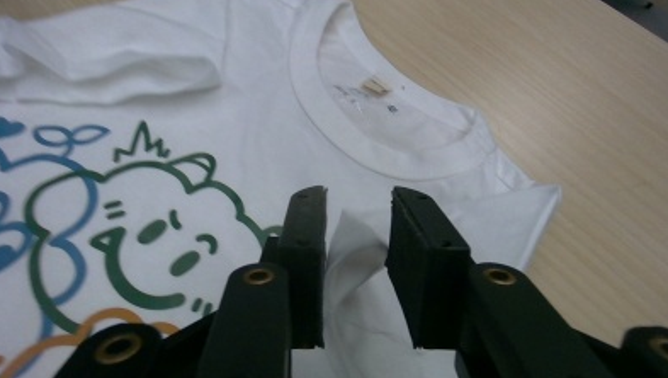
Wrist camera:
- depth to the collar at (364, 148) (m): 0.21
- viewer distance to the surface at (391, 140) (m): 0.22
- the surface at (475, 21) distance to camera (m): 0.31
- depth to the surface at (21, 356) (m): 0.13
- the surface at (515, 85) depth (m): 0.27
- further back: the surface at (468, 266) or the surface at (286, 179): surface at (286, 179)
